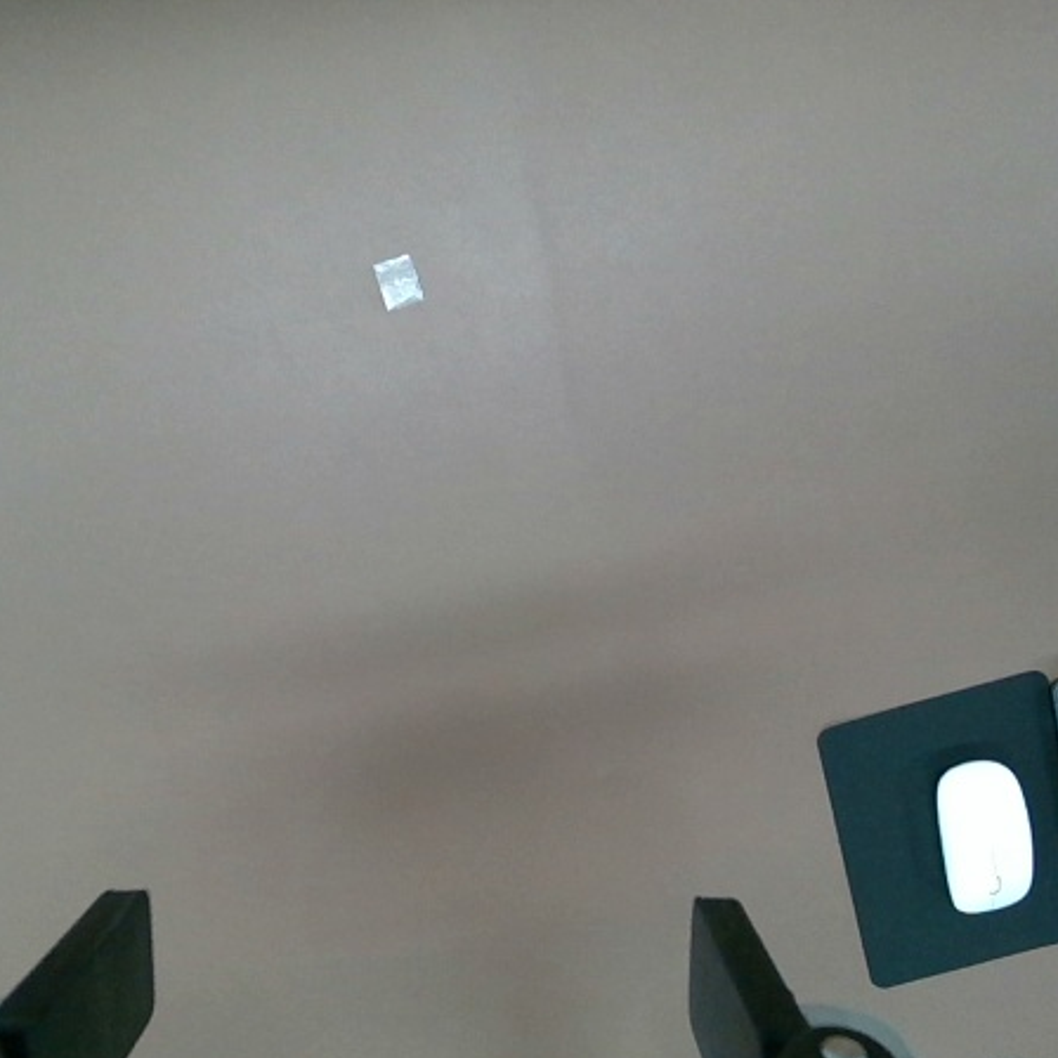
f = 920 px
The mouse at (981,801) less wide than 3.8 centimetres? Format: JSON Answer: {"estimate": false}
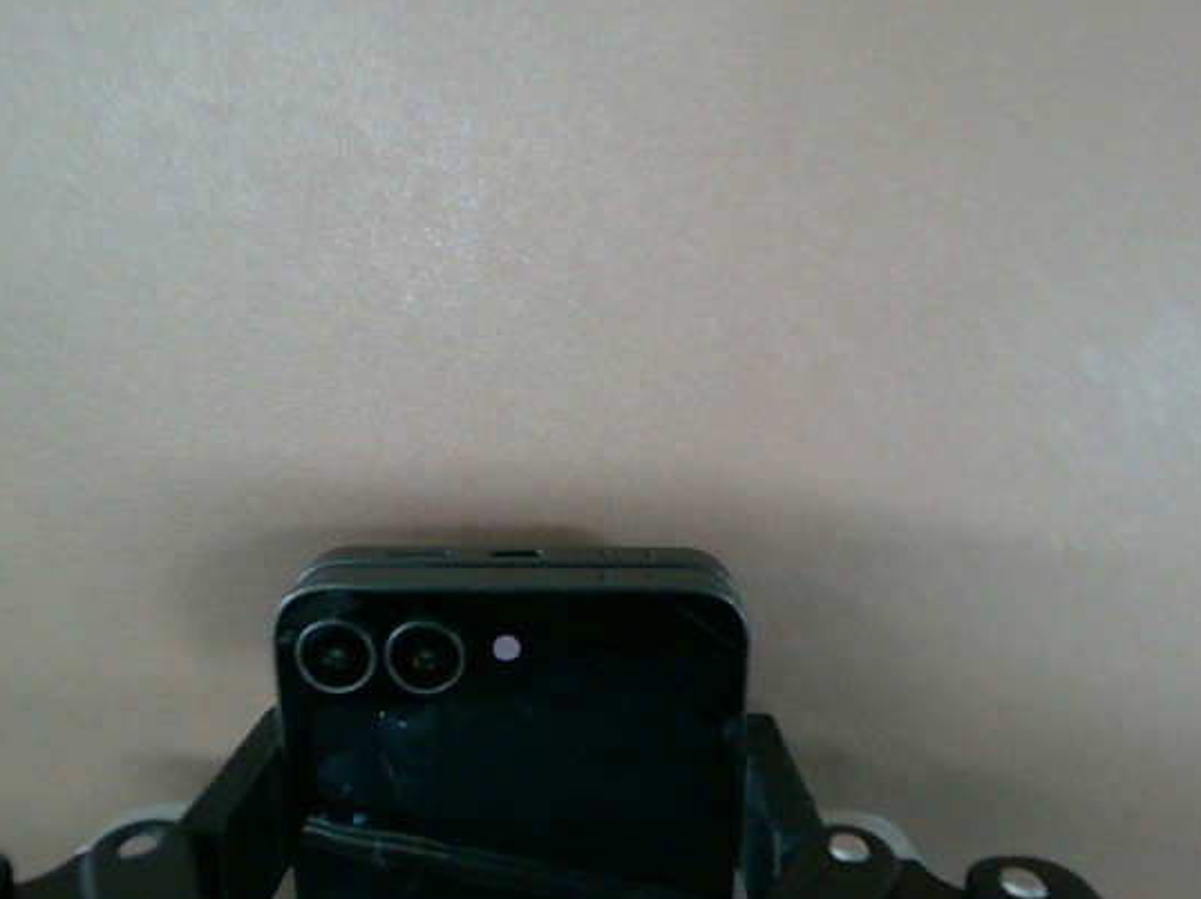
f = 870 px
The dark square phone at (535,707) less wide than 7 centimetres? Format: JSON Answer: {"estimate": true}
